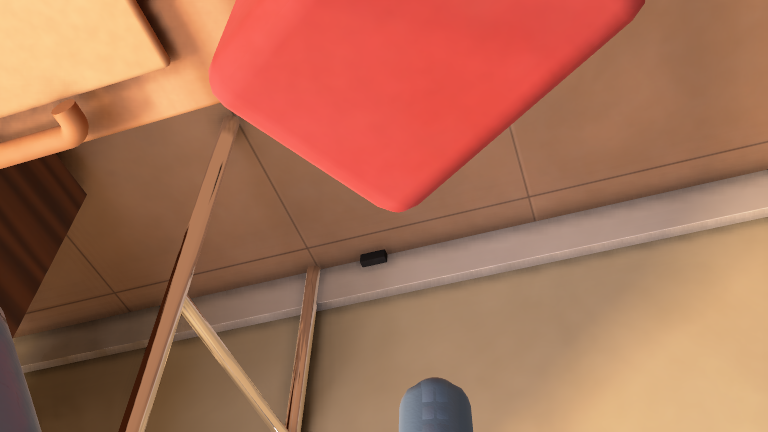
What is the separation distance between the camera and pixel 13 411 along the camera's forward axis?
0.198 ft

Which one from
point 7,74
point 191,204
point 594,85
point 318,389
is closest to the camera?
point 7,74

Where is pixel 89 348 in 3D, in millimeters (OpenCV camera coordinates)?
(-590, 266, 1478)

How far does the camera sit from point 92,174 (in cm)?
128.7

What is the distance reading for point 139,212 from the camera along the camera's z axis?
4.403 feet

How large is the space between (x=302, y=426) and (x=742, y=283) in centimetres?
71.8

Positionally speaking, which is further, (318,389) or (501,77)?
(318,389)

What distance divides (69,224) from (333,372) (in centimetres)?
49.2

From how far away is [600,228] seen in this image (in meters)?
1.266

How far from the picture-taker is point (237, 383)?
40.40 inches

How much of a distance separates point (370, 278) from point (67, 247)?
1.912ft

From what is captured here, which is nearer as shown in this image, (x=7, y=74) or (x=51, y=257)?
(x=7, y=74)

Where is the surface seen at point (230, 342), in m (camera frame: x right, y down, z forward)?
(-0.289, 0.238, 1.387)

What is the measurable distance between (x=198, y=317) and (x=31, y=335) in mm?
823

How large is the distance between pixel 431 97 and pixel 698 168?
1209 millimetres

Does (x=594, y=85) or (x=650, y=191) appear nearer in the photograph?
(x=594, y=85)

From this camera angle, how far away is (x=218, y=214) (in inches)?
52.78

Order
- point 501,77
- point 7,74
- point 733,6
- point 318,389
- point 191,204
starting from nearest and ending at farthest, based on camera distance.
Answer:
point 501,77 < point 7,74 < point 733,6 < point 318,389 < point 191,204

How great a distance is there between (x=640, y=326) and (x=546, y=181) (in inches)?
11.60

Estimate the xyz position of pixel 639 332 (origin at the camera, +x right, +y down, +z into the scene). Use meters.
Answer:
(0.385, 0.176, 1.112)

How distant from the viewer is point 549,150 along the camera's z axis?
4.029 ft

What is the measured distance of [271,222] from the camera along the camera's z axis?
135.0 cm

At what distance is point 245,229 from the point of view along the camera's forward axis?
1363 millimetres
